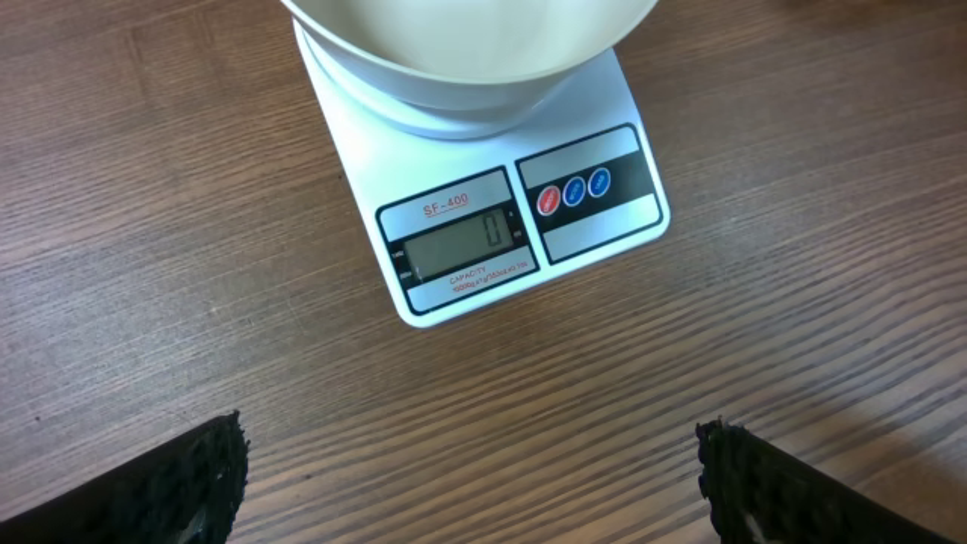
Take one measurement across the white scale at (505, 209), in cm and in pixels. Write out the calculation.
True size ≈ 14.9 cm
Opposite edges: (349, 180), (623, 79)
Size in pixels = √((623 - 349)² + (180 - 79)²) = 292 px
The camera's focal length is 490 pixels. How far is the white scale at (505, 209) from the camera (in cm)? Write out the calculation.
Depth = focal length · true size / size in pixels = 490 · 14.9 / 292 = 25.0 cm
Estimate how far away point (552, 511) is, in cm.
25.6
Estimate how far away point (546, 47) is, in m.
0.23
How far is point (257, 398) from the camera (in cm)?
24.0
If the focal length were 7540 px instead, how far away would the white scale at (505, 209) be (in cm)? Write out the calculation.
Depth = focal length · true size / size in pixels = 7540 · 14.9 / 292 = 384.7 cm
